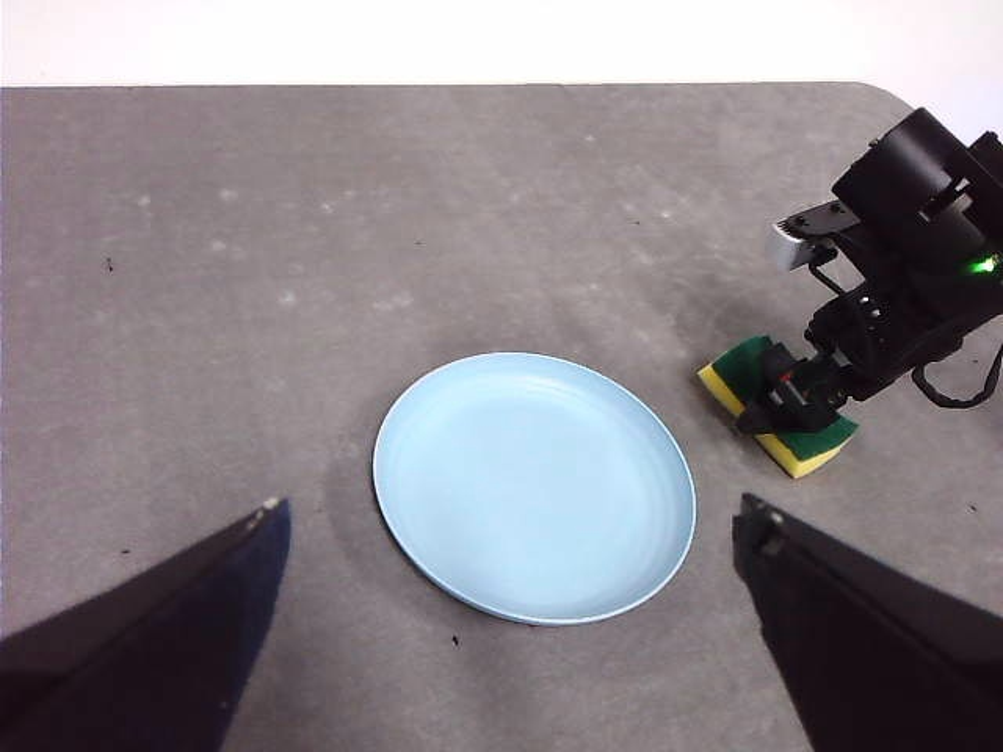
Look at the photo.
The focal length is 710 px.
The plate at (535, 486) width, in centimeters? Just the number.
19.9
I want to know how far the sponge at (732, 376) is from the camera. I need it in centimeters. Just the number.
52.1
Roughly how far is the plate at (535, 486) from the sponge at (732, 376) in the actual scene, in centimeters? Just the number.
17.6
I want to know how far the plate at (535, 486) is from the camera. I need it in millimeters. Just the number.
453
